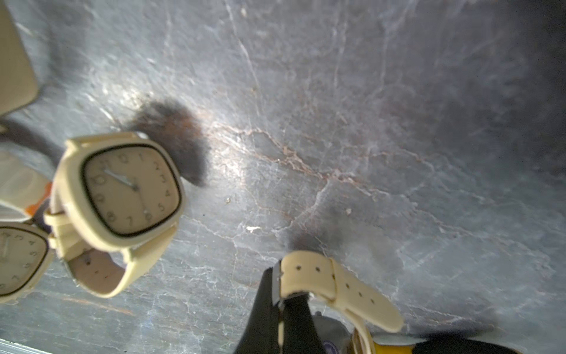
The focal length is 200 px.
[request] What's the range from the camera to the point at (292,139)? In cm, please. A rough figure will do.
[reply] Estimated at 8 centimeters.
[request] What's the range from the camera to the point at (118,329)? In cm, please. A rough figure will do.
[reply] Estimated at 18 centimeters.
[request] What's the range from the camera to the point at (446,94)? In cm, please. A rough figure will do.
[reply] Estimated at 6 centimeters.
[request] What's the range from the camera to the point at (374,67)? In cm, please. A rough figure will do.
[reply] Estimated at 6 centimeters.
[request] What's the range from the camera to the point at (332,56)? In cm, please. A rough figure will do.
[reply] Estimated at 6 centimeters.
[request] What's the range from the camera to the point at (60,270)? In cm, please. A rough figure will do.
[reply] Estimated at 13 centimeters.
